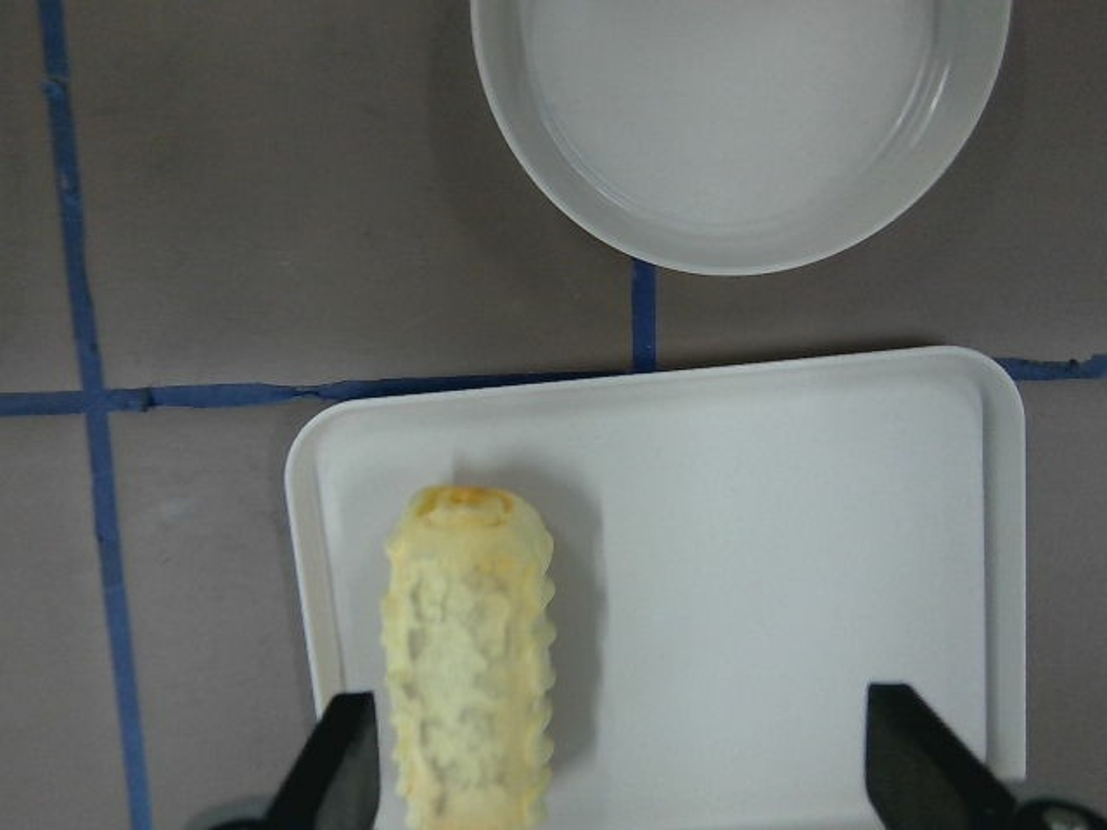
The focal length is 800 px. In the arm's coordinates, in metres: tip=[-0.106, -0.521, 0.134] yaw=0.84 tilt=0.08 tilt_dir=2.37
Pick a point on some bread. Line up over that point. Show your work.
Bread: at (471, 588)
Where the gripper would land: (589, 555)
Offset right in the picture: about -0.041 m
Offset up in the picture: about -0.003 m
Picture right, in the arm's axes = (cos(yaw), sin(yaw)) = (cos(0.84), sin(0.84)) = (0.667, 0.745)
Picture up, in the arm's axes = (-sin(yaw), cos(yaw)) = (-0.745, 0.667)
Move = offset right * picture right + offset up * picture up = -0.041 * (0.667, 0.745) + (-0.003) * (-0.745, 0.667) = (-0.025, -0.033) m
New position = tip + move = (-0.106, -0.521) + (-0.025, -0.033) = (-0.131, -0.554) m
Distance to move = sqrt((-0.025)^2 + (-0.033)^2) = 0.041 m
Lined up before moving (within 0.02 m)? 0.041 >= 0.02, so no
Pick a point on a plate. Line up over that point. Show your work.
Plate: at (720, 137)
Where the gripper would land: (589, 555)
Offset right in the picture: about 0.048 m
Offset up in the picture: about 0.150 m
Picture right, in the arm's axes = (cos(yaw), sin(yaw)) = (cos(0.84), sin(0.84)) = (0.667, 0.745)
Picture up, in the arm's axes = (-sin(yaw), cos(yaw)) = (-0.745, 0.667)
Move = offset right * picture right + offset up * picture up = 0.048 * (0.667, 0.745) + 0.150 * (-0.745, 0.667) = (-0.080, 0.136) m
New position = tip + move = (-0.106, -0.521) + (-0.080, 0.136) = (-0.186, -0.385) m
Distance to move = sqrt((-0.080)^2 + 0.136^2) = 0.158 m
Lined up before moving (within 0.02 m)? 0.158 >= 0.02, so no
